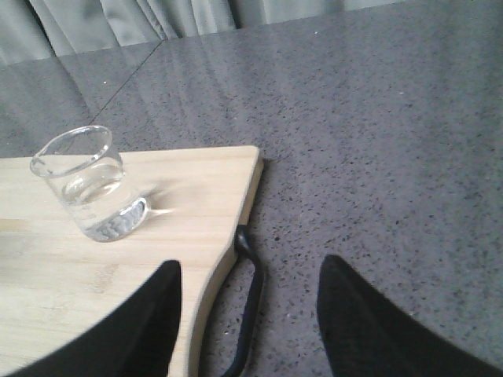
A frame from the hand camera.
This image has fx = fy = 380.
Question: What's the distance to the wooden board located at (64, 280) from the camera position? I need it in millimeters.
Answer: roughly 229 mm

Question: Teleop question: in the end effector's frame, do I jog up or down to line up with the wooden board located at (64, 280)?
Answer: down

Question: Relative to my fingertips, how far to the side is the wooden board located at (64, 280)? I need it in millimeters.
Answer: left by 111 mm

